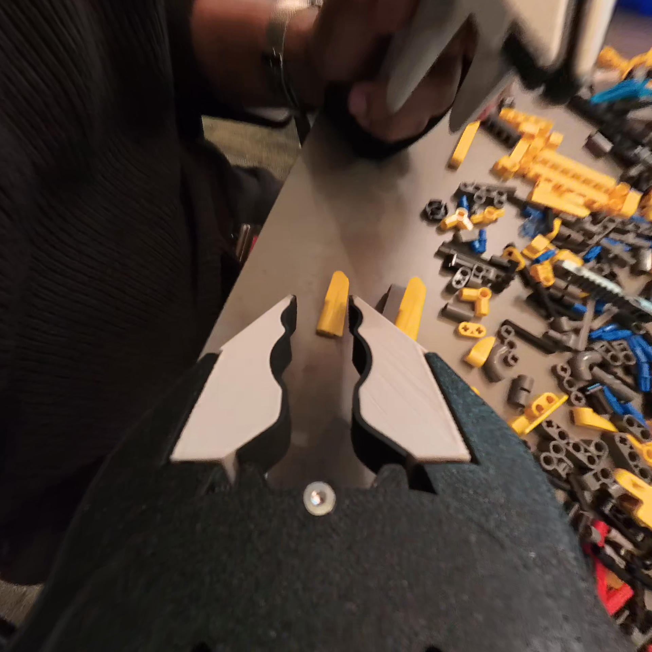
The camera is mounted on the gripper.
The spot at (x=23, y=158) vs the spot at (x=509, y=387): is the first one nearer the camera? Write 1 for yes and 0 for no. Answer: 1
The spot at (x=318, y=162) vs the spot at (x=543, y=423): is the first one nearer the camera? Write 1 for yes and 0 for no. Answer: 0
The spot at (x=574, y=225) vs the spot at (x=539, y=103): is the first one nearer the camera? Write 1 for yes and 0 for no. Answer: 1
i need the depth for the spot at (x=268, y=16)
Give it in cm. No need to be exact. Tell me briefly. Answer: Depth: 18 cm.
Compute the norm of the vector from the spot at (x=268, y=16) to the spot at (x=23, y=158). Give it in cm. No need to be exact. Answer in a sentence. Answer: It's about 18 cm.
How far is the spot at (x=509, y=387) away from the spot at (x=318, y=162), in cm? No need to be exact. Tell me briefly. Answer: 19 cm or so.
